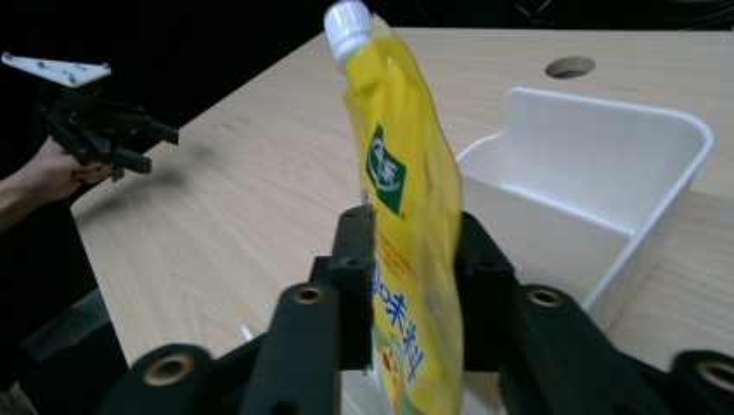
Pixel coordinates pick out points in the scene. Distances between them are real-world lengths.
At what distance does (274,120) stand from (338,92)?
10.6cm

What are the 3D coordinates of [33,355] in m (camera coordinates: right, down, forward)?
(-1.252, 0.559, 1.409)

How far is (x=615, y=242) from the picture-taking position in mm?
195

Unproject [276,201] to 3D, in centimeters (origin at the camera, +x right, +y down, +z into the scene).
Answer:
(-10.1, -0.6, 42.1)

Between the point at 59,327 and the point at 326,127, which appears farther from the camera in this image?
the point at 59,327

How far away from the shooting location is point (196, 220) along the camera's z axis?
1.474 feet

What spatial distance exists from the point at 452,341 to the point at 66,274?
155.0cm

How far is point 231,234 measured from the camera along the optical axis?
1.333ft

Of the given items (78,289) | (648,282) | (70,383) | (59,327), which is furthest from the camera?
(59,327)

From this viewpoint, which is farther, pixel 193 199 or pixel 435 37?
pixel 435 37

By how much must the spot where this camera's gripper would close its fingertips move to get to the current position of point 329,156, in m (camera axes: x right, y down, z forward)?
(-0.052, -0.067, 0.335)

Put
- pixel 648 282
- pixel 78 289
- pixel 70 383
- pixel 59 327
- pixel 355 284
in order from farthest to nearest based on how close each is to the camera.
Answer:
pixel 59 327 > pixel 78 289 > pixel 70 383 > pixel 648 282 > pixel 355 284

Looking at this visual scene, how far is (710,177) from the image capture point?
0.874 feet

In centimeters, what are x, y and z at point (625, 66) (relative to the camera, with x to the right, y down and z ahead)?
(26.8, -14.6, 38.6)

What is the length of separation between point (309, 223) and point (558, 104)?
239 mm

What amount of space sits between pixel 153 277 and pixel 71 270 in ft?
3.728

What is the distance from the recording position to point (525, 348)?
0.207ft

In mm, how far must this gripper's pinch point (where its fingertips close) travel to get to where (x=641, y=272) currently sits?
168

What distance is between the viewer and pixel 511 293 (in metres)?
0.072

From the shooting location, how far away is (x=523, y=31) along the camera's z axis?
0.513m

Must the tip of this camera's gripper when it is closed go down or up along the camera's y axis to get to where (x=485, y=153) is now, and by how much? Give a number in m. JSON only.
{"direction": "up", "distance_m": 0.050}

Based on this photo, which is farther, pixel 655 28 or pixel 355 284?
pixel 655 28

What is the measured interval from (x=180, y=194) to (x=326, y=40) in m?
0.434

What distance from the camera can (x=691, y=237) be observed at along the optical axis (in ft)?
0.792

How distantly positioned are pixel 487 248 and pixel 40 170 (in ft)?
1.997

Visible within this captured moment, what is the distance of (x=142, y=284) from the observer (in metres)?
0.397

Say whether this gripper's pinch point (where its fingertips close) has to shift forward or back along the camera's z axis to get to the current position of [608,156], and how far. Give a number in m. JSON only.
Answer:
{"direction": "forward", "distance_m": 0.123}
